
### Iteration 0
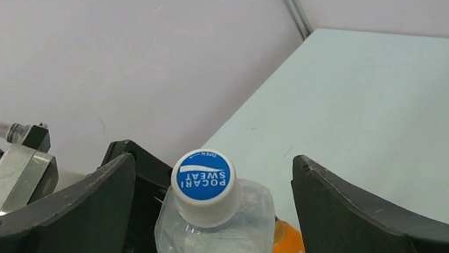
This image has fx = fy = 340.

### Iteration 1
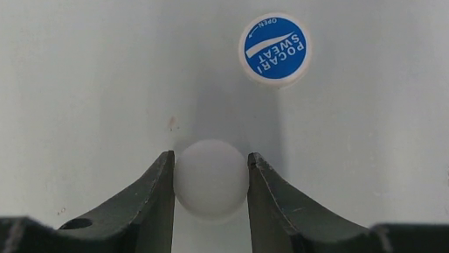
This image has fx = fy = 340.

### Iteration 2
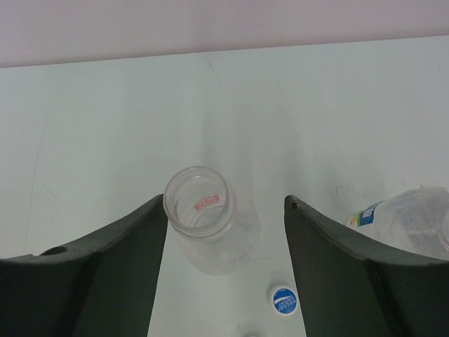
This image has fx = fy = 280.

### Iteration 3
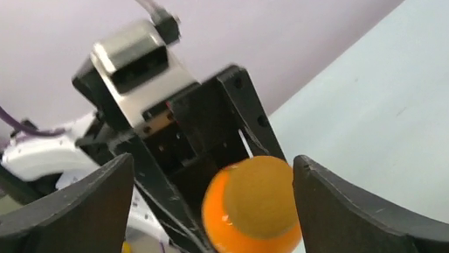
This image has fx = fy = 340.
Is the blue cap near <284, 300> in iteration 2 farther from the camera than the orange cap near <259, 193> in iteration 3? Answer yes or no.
yes
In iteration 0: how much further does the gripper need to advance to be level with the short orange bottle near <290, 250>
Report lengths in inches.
3.4 in
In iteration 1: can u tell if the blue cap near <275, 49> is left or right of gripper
right
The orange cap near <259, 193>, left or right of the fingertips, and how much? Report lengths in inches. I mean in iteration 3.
1.0 in to the right
